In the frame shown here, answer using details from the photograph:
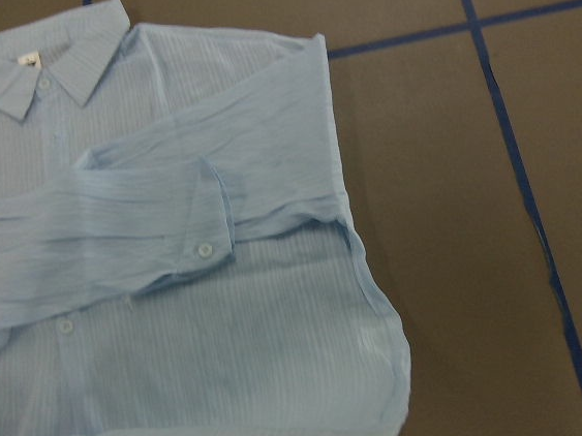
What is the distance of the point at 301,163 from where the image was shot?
1.484 feet

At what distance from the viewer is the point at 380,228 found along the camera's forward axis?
0.43m

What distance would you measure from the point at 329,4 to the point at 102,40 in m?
0.24

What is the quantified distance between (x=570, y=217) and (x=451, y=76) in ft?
0.56

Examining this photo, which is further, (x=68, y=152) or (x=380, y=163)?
(x=68, y=152)

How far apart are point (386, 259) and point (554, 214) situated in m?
0.15

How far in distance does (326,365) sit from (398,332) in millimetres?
66

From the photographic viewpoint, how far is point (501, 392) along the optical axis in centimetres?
37.4

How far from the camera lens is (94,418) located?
408 mm

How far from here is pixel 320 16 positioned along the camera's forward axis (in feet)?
1.64

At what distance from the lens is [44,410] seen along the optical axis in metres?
0.41

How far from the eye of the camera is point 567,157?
42.1 centimetres

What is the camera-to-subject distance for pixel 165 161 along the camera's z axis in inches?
18.62

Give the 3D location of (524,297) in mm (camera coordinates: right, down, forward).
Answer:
(195, 66, 392)

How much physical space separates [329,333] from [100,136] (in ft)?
0.98

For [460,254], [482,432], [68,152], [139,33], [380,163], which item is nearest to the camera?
[482,432]

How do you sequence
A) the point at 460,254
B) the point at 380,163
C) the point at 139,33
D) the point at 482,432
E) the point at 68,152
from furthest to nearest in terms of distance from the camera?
the point at 139,33
the point at 68,152
the point at 380,163
the point at 460,254
the point at 482,432

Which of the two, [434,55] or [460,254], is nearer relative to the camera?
[460,254]

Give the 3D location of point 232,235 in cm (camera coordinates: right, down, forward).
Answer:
(-5.4, 1.6, 44.2)

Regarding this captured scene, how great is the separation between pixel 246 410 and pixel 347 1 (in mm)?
410

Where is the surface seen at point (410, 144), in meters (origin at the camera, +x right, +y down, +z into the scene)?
(0.112, -0.069, 0.445)

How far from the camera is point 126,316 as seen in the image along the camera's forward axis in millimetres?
433

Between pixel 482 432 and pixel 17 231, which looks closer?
pixel 482 432
